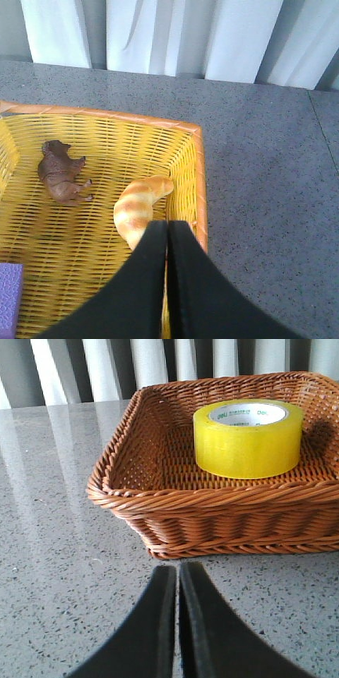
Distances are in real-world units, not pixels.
A straight line from the spot at (81, 585) to the spot at (16, 499) would be 175 millimeters long.
Measured in 3D, the distance from the tape at (248, 438) to the spot at (307, 576) is 142 millimeters.
Out of the tape at (248, 438) and the spot at (81, 585), closest to the camera is the spot at (81, 585).
Seen from the camera, the spot at (265, 522) lies at a depth of 263 millimeters.
Ranking the spot at (307, 576) and the spot at (239, 647) by depth, the farther comes out as the spot at (307, 576).
Looking through the camera, the spot at (199, 495) is about 240 millimeters away.
